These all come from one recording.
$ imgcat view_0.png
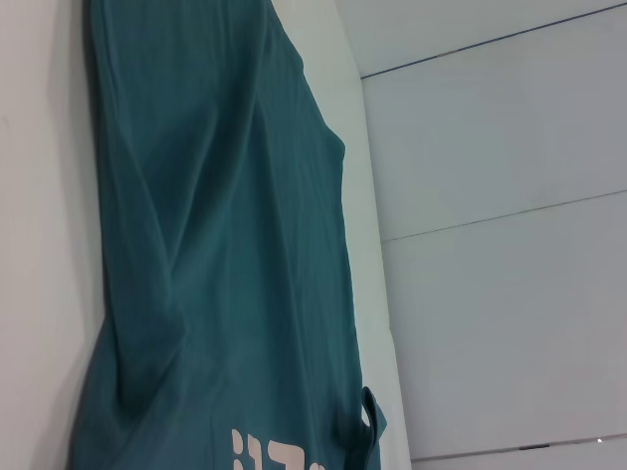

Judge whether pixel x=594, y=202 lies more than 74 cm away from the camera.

Yes

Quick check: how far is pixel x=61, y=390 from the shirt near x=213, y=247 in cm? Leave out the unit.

14.3

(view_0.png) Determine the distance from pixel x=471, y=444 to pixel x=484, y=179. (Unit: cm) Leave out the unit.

46.1

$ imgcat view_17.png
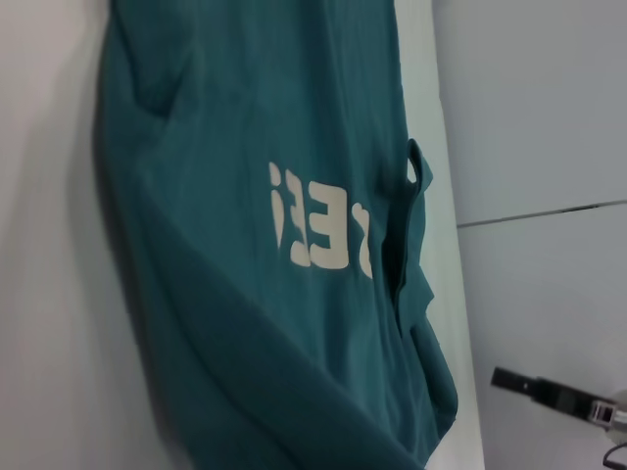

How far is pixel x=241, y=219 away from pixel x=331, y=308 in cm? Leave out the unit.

11.1

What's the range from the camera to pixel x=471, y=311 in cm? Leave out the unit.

91.9

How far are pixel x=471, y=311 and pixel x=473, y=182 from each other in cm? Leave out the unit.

20.2

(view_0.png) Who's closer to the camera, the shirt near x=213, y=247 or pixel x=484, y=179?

shirt near x=213, y=247

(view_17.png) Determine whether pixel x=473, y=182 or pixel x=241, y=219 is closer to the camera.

pixel x=241, y=219

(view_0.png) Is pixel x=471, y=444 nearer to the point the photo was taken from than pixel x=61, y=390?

No

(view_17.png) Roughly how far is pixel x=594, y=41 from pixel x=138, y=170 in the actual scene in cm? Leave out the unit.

88.7

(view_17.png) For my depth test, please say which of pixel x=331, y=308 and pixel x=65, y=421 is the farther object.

pixel x=331, y=308

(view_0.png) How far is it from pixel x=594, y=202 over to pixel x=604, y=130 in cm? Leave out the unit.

14.3

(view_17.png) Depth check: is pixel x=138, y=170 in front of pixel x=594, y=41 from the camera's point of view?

Yes

